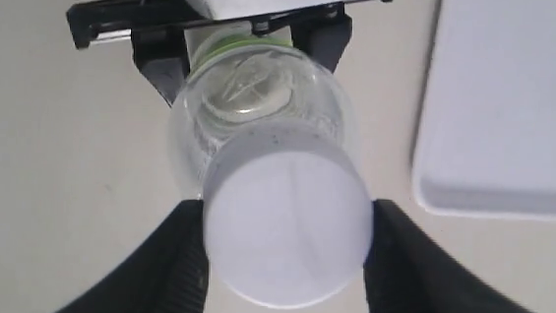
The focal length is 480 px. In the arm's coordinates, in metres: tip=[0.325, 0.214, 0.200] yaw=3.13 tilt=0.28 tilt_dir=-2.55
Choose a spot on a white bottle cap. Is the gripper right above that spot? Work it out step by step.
White bottle cap: pixel (288, 205)
Where the gripper would land: (203, 85)
Gap right in the image ≈ -0.004 m
Gap up in the image ≈ 0.015 m (measured in the arm's xy plane; from this camera angle, the point appears below the landing spot)
Image right, in the arm's axes = (cos(yaw), sin(yaw)) = (cos(3.13), sin(3.13)) = (-1.000, 0.012)
Image up, in the arm's axes = (-sin(yaw), cos(yaw)) = (-0.012, -1.000)
Move = gap right × image right + gap up × image up = -0.004 × (-1.000, 0.012) + 0.015 × (-0.012, -1.000) = (0.004, -0.015) m
Goal = tip + move = (0.325, 0.214) + (0.004, -0.015) = (0.329, 0.199) m
Length of the move = √(0.004² + (-0.015)²) = 0.016 m
Lined up (within 0.02 m)? 0.016 < 0.02, so yes
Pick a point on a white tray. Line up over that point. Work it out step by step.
White tray: pixel (507, 143)
Where the gripper would land: (203, 85)
Gap right in the image ≈ 0.259 m
Gap up in the image ≈ -0.056 m
Image right, in the arm's axes = (cos(yaw), sin(yaw)) = (cos(3.13), sin(3.13)) = (-1.000, 0.012)
Image up, in the arm's axes = (-sin(yaw), cos(yaw)) = (-0.012, -1.000)
Move = gap right × image right + gap up × image up = 0.259 × (-1.000, 0.012) + (-0.056) × (-0.012, -1.000) = (-0.258, 0.059) m
Goal = tip + move = (0.325, 0.214) + (-0.258, 0.059) = (0.067, 0.273) m
Length of the move = √((-0.258)² + 0.059²) = 0.265 m
Lined up to begin with (within 0.02 m)? 0.265 ≥ 0.02, so no
